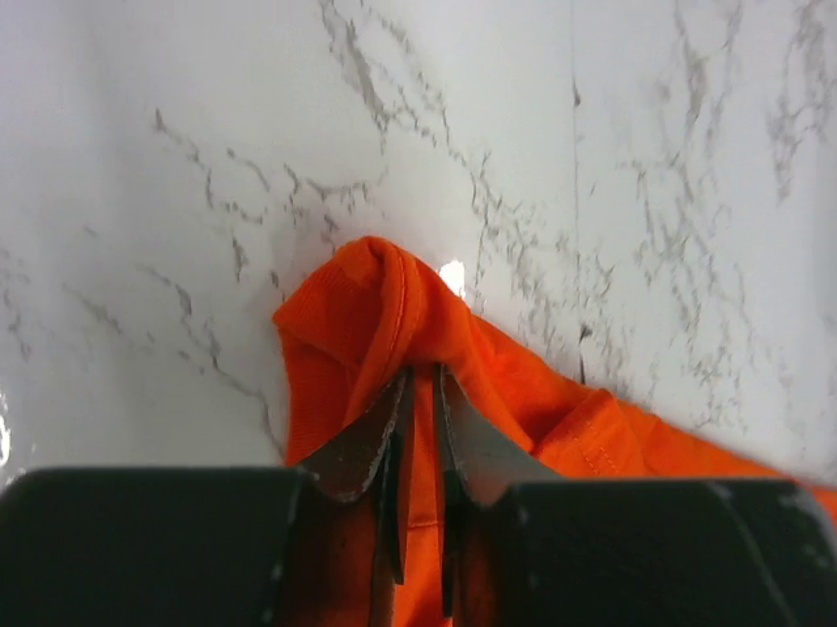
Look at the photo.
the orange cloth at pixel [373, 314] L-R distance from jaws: 1.2 centimetres to the left
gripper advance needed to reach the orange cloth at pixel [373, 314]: 0.6 centimetres
